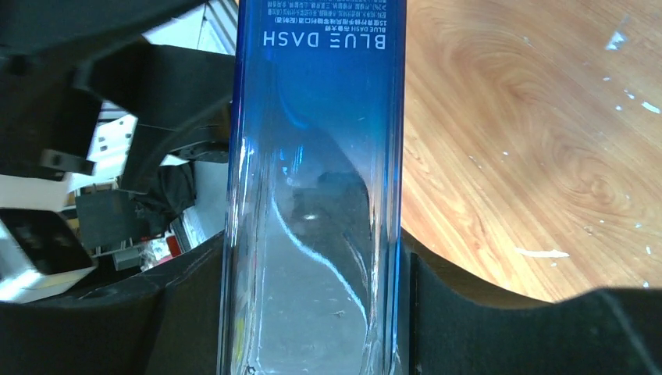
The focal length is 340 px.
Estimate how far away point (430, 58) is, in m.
0.276
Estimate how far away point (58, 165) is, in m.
0.167
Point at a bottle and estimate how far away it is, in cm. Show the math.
Location: (309, 288)
Edge pixels: (228, 187), (400, 187)
Span in the image = 400 - 228 = 172 px
True span: about 5.7 cm
Depth = focal length * true span / span in the image = 340 * 5.7 / 172 = 11.3 cm
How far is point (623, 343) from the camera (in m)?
0.033
